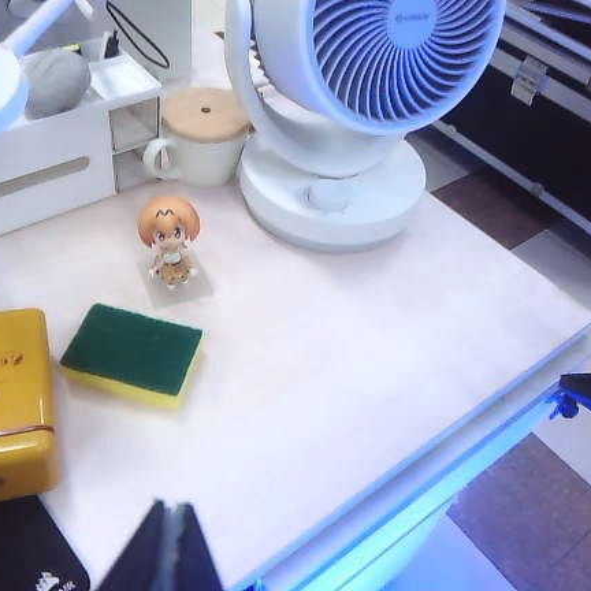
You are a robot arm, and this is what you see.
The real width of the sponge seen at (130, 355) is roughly 73 mm.
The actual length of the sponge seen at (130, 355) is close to 106 mm.
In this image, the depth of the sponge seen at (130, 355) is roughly 522 mm.
